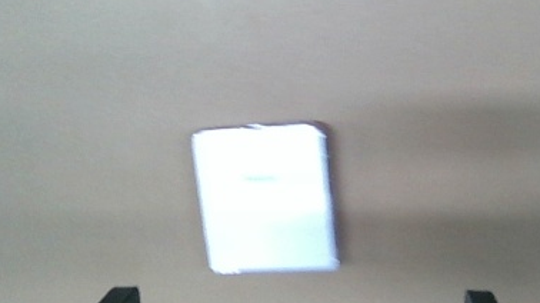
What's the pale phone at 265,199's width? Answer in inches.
about 3.2 inches
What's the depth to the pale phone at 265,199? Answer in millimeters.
about 329 millimeters
